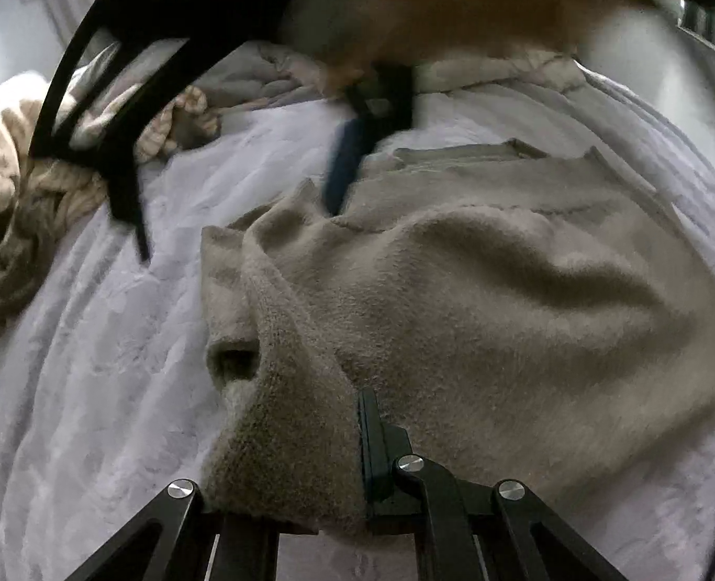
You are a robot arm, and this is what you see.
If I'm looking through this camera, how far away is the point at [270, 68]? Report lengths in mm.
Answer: 447
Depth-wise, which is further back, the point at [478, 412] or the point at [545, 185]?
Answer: point at [545, 185]
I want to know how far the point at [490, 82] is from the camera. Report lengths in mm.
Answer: 393
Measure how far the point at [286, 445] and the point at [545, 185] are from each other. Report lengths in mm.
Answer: 300
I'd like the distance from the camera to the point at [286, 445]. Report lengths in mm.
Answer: 72
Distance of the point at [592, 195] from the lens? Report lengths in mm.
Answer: 251
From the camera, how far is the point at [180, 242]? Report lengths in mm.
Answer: 263
